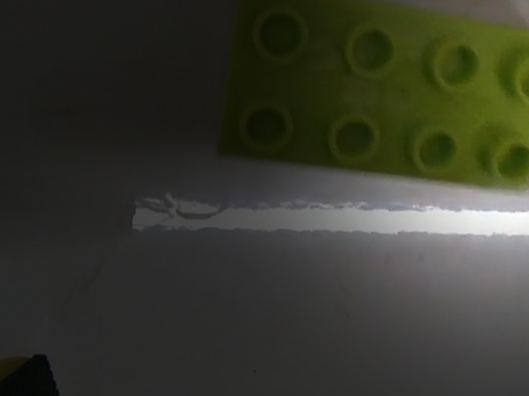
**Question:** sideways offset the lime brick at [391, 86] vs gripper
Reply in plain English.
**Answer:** Roughly 8 millimeters right for the lime brick at [391, 86].

